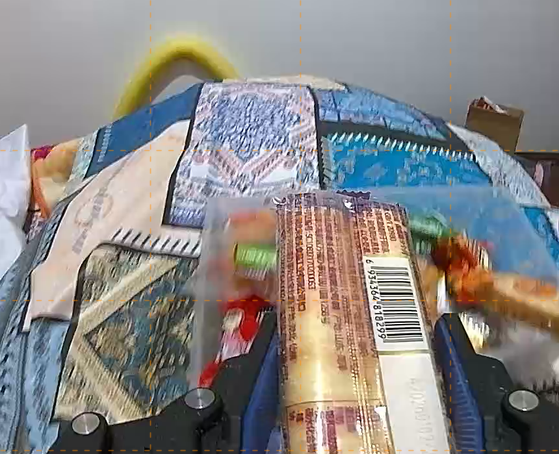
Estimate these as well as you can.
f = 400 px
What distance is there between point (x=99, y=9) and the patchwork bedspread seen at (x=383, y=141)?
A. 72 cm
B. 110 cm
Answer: B
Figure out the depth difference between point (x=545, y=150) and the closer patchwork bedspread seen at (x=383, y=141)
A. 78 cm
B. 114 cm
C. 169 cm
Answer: B
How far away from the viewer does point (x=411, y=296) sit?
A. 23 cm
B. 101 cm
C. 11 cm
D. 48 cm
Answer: C
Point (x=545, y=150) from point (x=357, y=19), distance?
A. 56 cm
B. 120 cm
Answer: B
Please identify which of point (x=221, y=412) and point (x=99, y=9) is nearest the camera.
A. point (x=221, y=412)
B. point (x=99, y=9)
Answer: A
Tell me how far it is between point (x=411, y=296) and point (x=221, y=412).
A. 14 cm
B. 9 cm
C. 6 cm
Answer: C
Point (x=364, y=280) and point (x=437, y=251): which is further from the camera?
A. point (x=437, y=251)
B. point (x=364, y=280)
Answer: A
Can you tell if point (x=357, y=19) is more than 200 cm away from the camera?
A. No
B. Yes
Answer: A
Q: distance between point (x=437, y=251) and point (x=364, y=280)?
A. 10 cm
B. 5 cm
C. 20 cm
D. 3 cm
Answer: C
